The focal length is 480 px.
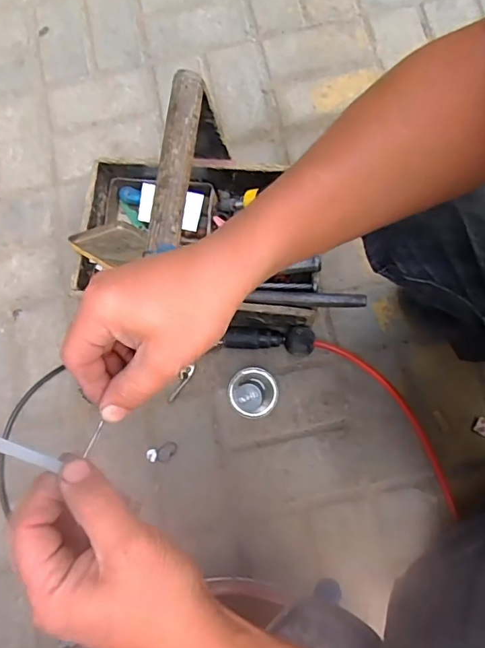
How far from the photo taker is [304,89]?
841 millimetres

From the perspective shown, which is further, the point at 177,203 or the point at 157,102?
the point at 157,102

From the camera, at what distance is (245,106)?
844mm

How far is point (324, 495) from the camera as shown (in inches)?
27.73

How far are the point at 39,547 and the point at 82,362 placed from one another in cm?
9.7

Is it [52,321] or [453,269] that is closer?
[453,269]

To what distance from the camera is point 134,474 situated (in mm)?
721

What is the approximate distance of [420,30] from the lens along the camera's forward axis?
0.836m

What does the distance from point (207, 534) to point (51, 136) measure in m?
0.719

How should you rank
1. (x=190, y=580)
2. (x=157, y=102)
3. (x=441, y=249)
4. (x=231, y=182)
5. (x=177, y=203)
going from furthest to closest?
(x=157, y=102) → (x=231, y=182) → (x=177, y=203) → (x=441, y=249) → (x=190, y=580)

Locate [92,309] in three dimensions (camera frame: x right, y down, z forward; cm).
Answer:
(-8.0, -0.8, 25.9)

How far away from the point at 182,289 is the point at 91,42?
2.768 feet

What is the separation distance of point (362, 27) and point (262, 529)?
863mm

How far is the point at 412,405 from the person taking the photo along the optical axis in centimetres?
71.0

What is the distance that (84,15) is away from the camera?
91.1cm

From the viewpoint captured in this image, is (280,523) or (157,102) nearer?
(280,523)

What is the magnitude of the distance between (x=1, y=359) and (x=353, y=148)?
69.3 centimetres

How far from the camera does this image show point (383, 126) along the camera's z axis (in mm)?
282

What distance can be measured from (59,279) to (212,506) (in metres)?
0.440

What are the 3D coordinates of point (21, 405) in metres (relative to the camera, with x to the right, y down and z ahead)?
(-0.349, 0.128, 0.769)

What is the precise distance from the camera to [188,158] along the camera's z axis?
529 millimetres

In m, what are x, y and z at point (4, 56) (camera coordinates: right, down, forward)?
(-0.444, -0.499, 0.901)

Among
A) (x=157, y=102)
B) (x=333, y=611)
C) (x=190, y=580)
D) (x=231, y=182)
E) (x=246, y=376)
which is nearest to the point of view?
(x=190, y=580)
